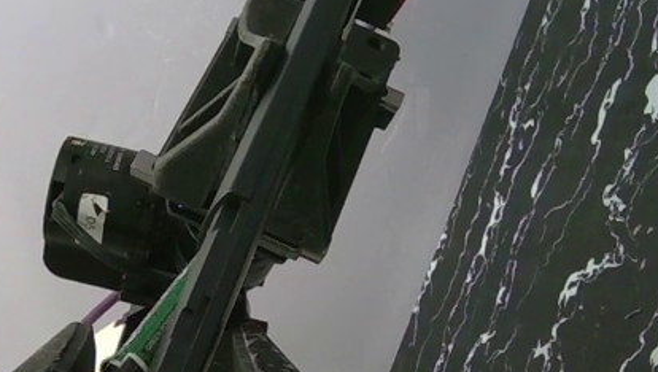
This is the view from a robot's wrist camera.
<question>How far into the scene is the point at (655, 328), counting from the camera (inches)?</question>
<answer>17.8 inches</answer>
<question>Need depth of the point at (607, 275) from the camera. I need it in inches.</question>
<answer>20.1 inches</answer>
<question>How long would a straight line from the point at (471, 94) to the point at (156, 353) be (inches)?</question>
<answer>28.0 inches</answer>
<question>Where along the depth axis is the point at (553, 164), counting from the camera (inches)?</question>
<answer>24.9 inches</answer>
